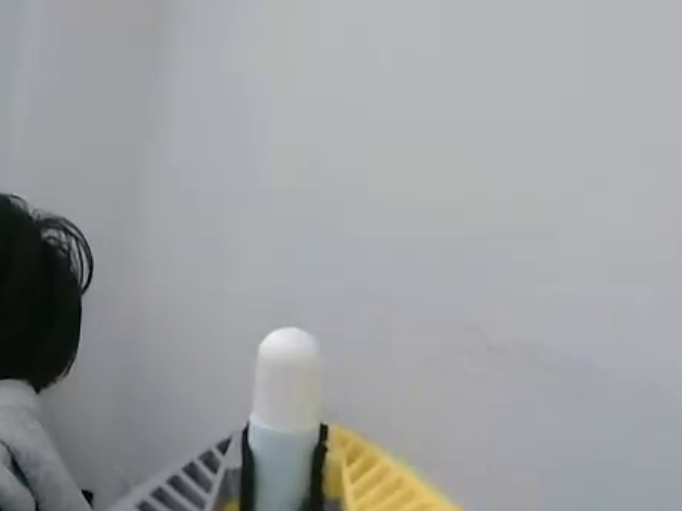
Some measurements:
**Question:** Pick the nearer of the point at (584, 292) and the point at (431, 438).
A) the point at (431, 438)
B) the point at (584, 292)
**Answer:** B) the point at (584, 292)

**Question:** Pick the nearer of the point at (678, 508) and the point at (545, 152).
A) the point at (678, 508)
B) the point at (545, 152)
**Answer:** A) the point at (678, 508)

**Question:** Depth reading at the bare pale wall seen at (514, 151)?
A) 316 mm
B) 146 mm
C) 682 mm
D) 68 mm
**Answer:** C) 682 mm

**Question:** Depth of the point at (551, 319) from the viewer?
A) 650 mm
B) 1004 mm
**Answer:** A) 650 mm

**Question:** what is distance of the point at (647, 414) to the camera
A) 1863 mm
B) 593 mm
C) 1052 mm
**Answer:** B) 593 mm

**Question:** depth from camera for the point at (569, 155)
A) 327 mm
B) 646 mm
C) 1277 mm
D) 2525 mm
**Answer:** B) 646 mm

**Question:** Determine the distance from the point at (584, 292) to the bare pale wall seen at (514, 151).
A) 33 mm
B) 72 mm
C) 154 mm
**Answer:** C) 154 mm

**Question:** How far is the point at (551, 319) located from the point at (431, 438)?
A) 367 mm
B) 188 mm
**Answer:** B) 188 mm

